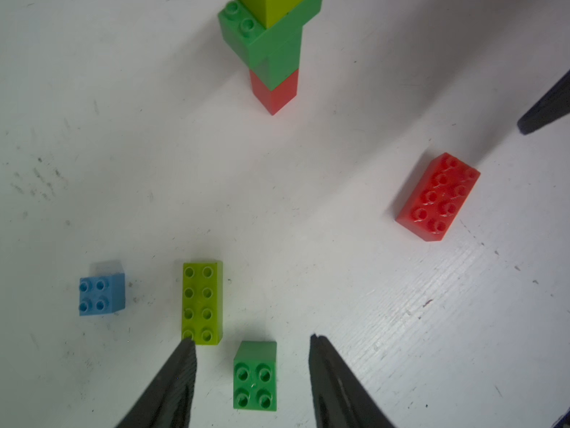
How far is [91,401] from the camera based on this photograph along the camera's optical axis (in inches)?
8.07

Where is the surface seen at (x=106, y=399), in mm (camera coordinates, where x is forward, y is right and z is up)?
(206, -163, -158)

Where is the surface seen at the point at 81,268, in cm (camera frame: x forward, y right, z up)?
(22.0, -20.3, -5.1)

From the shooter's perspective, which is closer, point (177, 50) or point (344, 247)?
point (344, 247)

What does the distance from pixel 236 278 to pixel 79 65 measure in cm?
28.6

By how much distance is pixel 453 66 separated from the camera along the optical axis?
9.97 inches

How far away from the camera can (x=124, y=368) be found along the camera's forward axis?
21.0 centimetres

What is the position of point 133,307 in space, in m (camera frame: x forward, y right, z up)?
(0.217, -0.144, -0.083)

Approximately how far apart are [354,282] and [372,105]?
15.8cm

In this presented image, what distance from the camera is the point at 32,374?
0.678ft

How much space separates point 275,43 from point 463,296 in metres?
0.240

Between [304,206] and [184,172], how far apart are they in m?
0.123

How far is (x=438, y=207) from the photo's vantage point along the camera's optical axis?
0.215m

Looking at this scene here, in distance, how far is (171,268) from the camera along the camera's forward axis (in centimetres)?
22.2

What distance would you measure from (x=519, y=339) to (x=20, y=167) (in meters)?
0.497

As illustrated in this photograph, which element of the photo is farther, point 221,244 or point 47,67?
point 47,67

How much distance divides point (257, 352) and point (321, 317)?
0.063 meters

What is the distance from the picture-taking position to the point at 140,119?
242mm

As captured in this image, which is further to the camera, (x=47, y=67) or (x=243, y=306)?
(x=47, y=67)

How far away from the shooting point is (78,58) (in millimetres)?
251

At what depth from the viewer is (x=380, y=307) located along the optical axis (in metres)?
0.222
